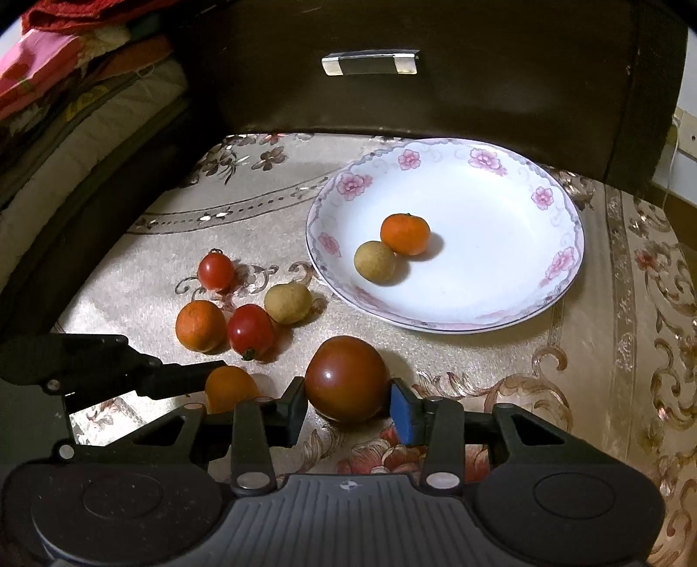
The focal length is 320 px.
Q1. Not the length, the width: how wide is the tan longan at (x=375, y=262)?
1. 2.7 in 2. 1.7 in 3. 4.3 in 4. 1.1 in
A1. 4

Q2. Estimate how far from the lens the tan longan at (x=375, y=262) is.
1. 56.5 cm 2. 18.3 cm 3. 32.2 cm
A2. 2

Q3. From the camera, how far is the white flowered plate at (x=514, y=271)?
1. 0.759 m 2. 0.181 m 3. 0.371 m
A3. 2

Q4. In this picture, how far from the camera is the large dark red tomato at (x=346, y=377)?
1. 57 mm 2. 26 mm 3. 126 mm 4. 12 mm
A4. 3

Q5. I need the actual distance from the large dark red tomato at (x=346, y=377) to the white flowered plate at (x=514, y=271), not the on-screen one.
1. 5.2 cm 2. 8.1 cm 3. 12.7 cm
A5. 3

